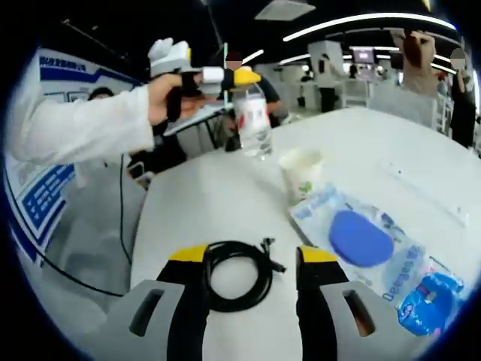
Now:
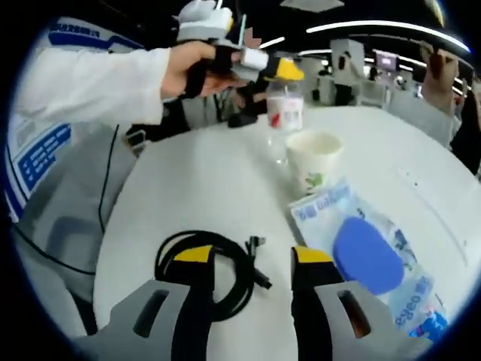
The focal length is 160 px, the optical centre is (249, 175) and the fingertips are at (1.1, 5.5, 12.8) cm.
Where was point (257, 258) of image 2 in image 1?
[271, 253]
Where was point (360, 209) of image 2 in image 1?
[348, 203]
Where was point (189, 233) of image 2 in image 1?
[216, 244]
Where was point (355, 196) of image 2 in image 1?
[342, 195]
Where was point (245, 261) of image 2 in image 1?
[263, 258]
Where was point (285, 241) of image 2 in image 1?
[291, 238]
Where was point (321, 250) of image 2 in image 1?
[324, 249]
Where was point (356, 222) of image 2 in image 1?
[346, 214]
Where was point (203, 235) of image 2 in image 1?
[228, 244]
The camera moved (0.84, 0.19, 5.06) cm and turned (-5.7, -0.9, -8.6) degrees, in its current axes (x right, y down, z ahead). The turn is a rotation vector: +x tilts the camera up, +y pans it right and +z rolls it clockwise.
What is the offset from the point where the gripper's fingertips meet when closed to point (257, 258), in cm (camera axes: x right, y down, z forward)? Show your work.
Match in image 1: (271, 253)
Lens distortion: too large to triangulate
Estimated depth ≈ 15.7 cm
Right of the camera ≈ 0.9 cm
Down from the camera ≈ 8.9 cm
From the fingertips = (right, down, depth) − fingertips = (0.9, 8.9, 15.7) − (1.1, 5.5, 12.8) = (-0.2, 3.4, 2.9) cm
Would closing now pinch that exact spot? no
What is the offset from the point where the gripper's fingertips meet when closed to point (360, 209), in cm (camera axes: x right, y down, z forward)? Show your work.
Match in image 1: (348, 203)
Lens distortion: too large to triangulate
Estimated depth ≈ 17.2 cm
Right of the camera ≈ 14.8 cm
Down from the camera ≈ 4.5 cm
From the fingertips = (right, down, depth) − fingertips = (14.8, 4.5, 17.2) − (1.1, 5.5, 12.8) = (13.7, -1.0, 4.4) cm
Would closing now pinch that exact spot? no
